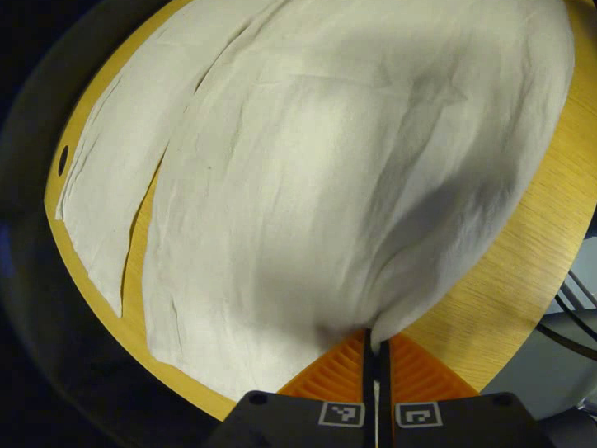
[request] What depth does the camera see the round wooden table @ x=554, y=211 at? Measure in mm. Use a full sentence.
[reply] The z-distance from the camera to the round wooden table @ x=554, y=211 is 85 millimeters.
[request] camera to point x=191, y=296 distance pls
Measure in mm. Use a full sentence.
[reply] Looking through the camera, point x=191, y=296 is about 169 millimeters away.
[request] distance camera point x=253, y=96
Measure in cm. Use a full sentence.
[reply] From where the picture was taken, point x=253, y=96 is about 13.8 centimeters away.
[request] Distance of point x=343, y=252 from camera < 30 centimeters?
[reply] yes
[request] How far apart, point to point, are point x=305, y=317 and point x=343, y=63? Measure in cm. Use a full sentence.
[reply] The direct distance between point x=305, y=317 and point x=343, y=63 works out to 15.8 centimeters.
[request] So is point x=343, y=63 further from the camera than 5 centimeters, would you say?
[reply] yes
